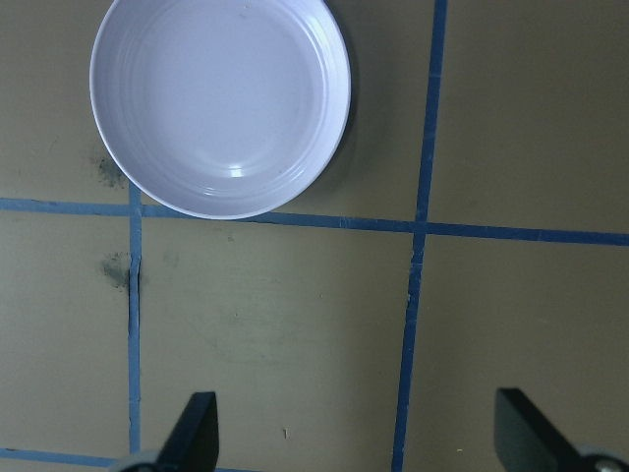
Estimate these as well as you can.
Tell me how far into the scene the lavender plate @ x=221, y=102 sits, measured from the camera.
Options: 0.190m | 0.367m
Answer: 0.367m
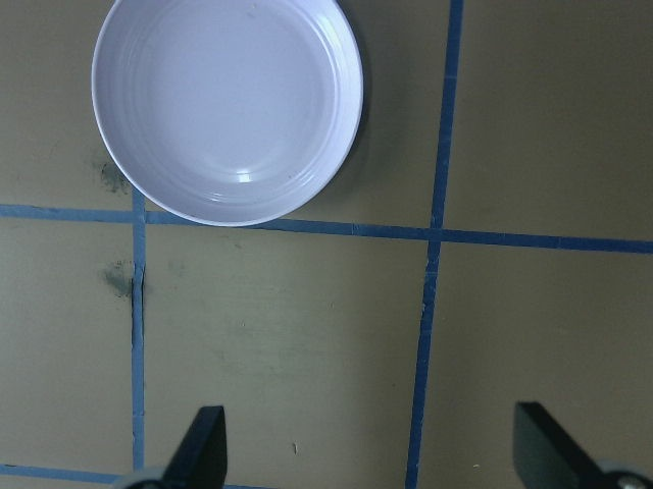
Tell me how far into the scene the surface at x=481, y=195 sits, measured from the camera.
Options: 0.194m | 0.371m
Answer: 0.371m
